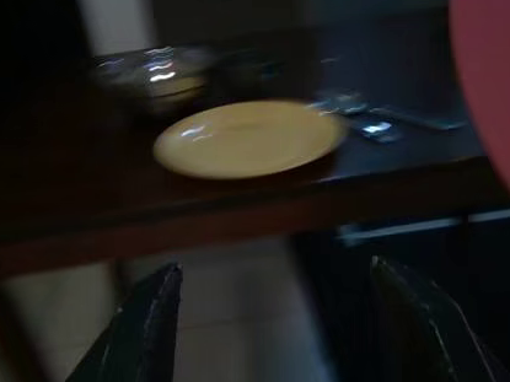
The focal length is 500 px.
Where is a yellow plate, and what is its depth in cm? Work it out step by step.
Position in the image: (245, 140)
Opposite edges: (153, 151), (342, 127)
Apparent size = √((342 − 153)² + (151 − 127)²) = 191 px
True size ≈ 21.3 cm
Distance from the camera = focal length × true size / apparent size = 500 × 21.3 / 191 = 55.8 cm
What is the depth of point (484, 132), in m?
0.158
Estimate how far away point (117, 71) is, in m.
0.711
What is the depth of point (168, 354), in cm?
9.4
